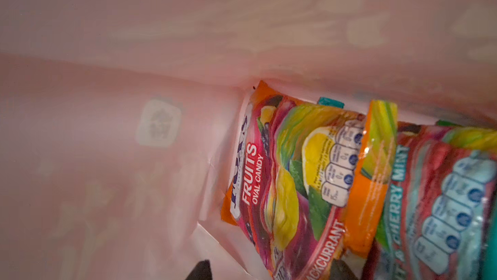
### Suppose the picture is spun 180°: on which side of the cherry mint packet seen at <432, 206> does the orange packet seen at <265, 177> land, left or right?
Right.

### Suppose a radar at the camera lens pinged once. Would the echo off the orange packet seen at <265, 177> arrive before the echo off the cherry mint packet seen at <432, 206>?
No.

### Shove the cherry mint packet seen at <432, 206> toward the orange packet seen at <265, 177>: does it go left or right in this picture?
Left.

### With +z pointing forward from the camera, does the cherry mint packet seen at <432, 206> have the lesser z coordinate compared with the orange packet seen at <265, 177>?
Yes.

